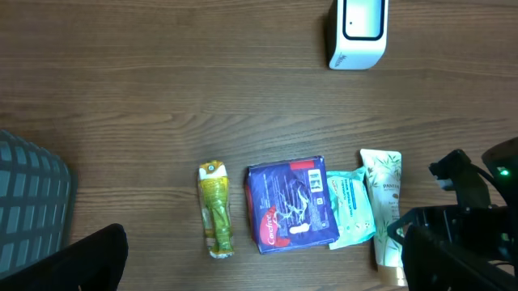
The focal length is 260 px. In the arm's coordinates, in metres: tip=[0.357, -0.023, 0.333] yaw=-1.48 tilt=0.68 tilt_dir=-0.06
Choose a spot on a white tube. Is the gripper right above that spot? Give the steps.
White tube: at (382, 162)
Going straight down, the gripper lands at: (234, 212)
Offset right in the image ≈ 0.247 m
Offset up in the image ≈ 0.084 m
Image right, in the arm's axes = (cos(yaw), sin(yaw)) = (cos(-1.48), sin(-1.48)) = (0.091, -0.996)
Image up, in the arm's axes = (-sin(yaw), cos(yaw)) = (0.996, 0.091)
Move = offset right · image right + offset up · image up = 0.247 · (0.091, -0.996) + 0.084 · (0.996, 0.091) = (0.106, -0.238) m
New position = tip + move = (0.357, -0.023) + (0.106, -0.238) = (0.463, -0.261) m
Length of the move = √(0.106² + (-0.238)²) = 0.261 m
Lined up (within 0.02 m)? 0.261 ≥ 0.02, so no
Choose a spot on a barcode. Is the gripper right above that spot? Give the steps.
Barcode: at (313, 173)
Going straight down, the gripper lands at: (234, 212)
Offset right in the image ≈ 0.116 m
Offset up in the image ≈ 0.059 m
Image right, in the arm's axes = (cos(yaw), sin(yaw)) = (cos(-1.48), sin(-1.48)) = (0.091, -0.996)
Image up, in the arm's axes = (-sin(yaw), cos(yaw)) = (0.996, 0.091)
Move = offset right · image right + offset up · image up = 0.116 · (0.091, -0.996) + 0.059 · (0.996, 0.091) = (0.069, -0.110) m
New position = tip + move = (0.357, -0.023) + (0.069, -0.110) = (0.426, -0.133) m
Length of the move = √(0.069² + (-0.110)²) = 0.130 m
Lined up (within 0.02 m)? 0.130 ≥ 0.02, so no
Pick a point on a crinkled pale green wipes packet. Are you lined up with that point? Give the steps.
Crinkled pale green wipes packet: at (348, 191)
Going straight down, the gripper lands at: (234, 212)
Offset right in the image ≈ 0.180 m
Offset up in the image ≈ 0.034 m
Image right, in the arm's axes = (cos(yaw), sin(yaw)) = (cos(-1.48), sin(-1.48)) = (0.091, -0.996)
Image up, in the arm's axes = (-sin(yaw), cos(yaw)) = (0.996, 0.091)
Move = offset right · image right + offset up · image up = 0.180 · (0.091, -0.996) + 0.034 · (0.996, 0.091) = (0.050, -0.176) m
New position = tip + move = (0.357, -0.023) + (0.050, -0.176) = (0.407, -0.199) m
Length of the move = √(0.050² + (-0.176)²) = 0.183 m
Lined up (within 0.02 m)? 0.183 ≥ 0.02, so no
